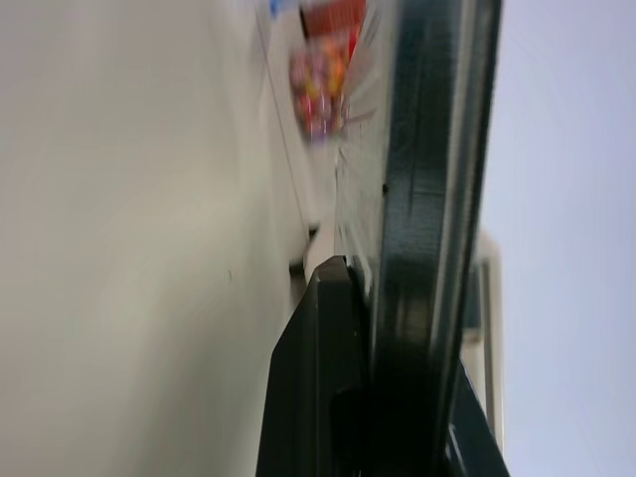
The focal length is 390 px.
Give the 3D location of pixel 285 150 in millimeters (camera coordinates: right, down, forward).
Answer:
(-31, -88, 381)

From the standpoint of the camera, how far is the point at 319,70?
0.469 metres

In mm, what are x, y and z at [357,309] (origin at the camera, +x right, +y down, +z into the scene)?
(7, 12, 69)

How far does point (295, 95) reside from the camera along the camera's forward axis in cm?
46.4

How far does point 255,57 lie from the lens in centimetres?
32.1

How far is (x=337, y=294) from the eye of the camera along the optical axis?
2.85 inches

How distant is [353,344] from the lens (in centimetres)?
6.3

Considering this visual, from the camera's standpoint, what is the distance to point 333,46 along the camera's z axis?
462 mm

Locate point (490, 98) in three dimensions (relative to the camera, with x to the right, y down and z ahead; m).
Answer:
(0.026, -0.021, 0.057)

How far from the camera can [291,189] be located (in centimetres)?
37.9

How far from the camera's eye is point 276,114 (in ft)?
1.222

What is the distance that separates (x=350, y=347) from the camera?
6.3 cm
